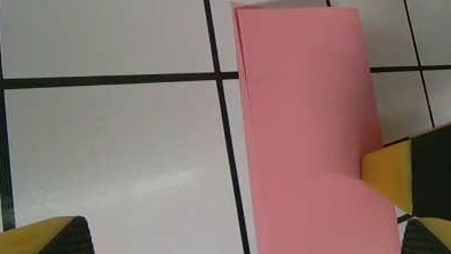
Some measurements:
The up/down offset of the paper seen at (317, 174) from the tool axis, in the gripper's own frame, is 0.09 m down.
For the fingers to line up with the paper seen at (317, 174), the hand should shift 0.04 m to the right.
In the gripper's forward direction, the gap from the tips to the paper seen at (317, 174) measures 0.13 m.
